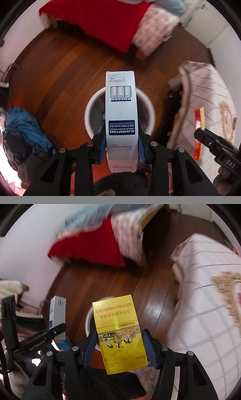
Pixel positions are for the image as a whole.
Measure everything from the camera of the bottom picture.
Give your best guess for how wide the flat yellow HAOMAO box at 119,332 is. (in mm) 55
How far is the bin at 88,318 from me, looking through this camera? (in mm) 433
